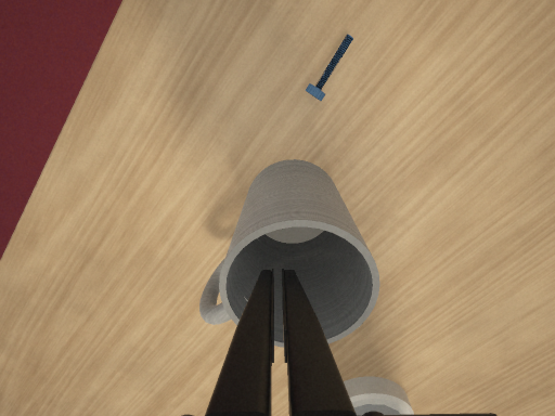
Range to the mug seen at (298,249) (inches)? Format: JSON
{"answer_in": 8.2}
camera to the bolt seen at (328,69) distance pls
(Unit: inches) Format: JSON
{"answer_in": 6.5}
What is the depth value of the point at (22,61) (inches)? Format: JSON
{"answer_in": 38.6}
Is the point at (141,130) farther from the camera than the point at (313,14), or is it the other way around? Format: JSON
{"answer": "point at (141,130)"}
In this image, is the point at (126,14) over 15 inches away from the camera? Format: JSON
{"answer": false}
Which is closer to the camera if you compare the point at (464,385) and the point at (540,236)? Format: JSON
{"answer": "point at (540,236)"}
